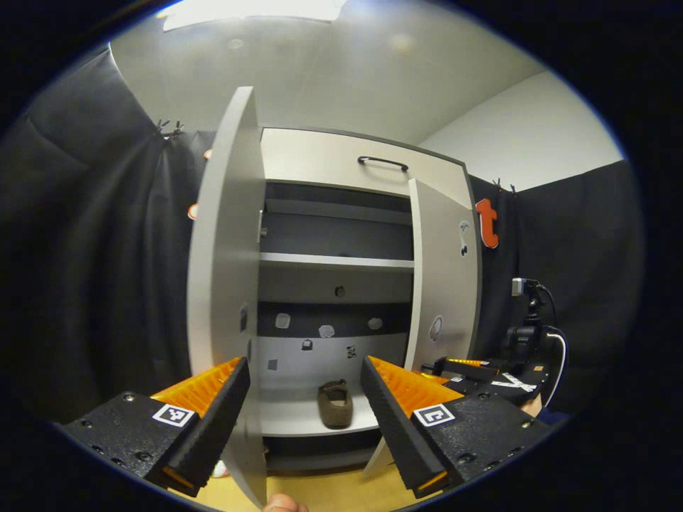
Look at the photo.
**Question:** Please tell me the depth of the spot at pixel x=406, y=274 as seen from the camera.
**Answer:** The depth is 76.5 centimeters.

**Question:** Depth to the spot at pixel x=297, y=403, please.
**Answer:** Maybe 52.3 centimeters.

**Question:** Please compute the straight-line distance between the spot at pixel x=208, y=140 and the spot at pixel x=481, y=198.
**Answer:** Straight line: 139.0 centimeters.

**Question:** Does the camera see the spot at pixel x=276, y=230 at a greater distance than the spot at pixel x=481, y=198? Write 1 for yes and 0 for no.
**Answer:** 0

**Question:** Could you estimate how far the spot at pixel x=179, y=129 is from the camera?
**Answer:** It's 61.4 centimeters away.

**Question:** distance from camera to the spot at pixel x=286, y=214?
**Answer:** The spot at pixel x=286, y=214 sits about 68.3 centimeters away.

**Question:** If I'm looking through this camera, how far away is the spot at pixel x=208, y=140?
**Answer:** The camera is 66.0 centimeters from the spot at pixel x=208, y=140.

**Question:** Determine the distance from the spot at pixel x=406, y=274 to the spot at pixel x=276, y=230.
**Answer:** That's roughly 46.5 centimeters.

